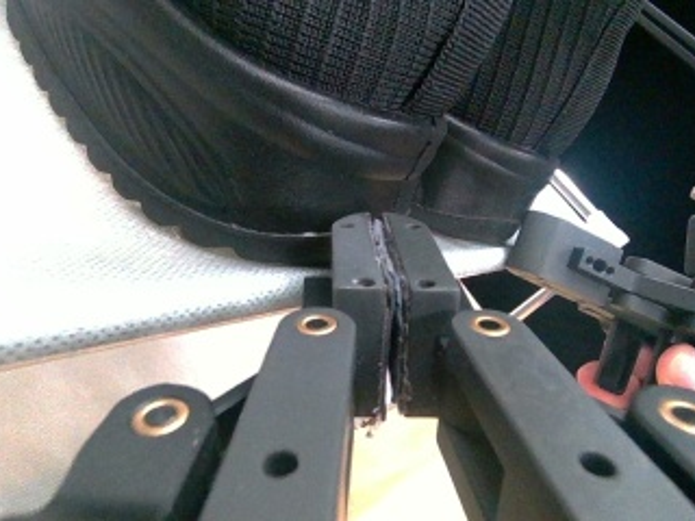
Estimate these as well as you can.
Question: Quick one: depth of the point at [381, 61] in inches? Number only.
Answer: 4.2

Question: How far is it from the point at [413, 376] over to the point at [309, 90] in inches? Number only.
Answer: 2.5

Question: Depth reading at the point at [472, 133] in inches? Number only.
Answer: 5.6

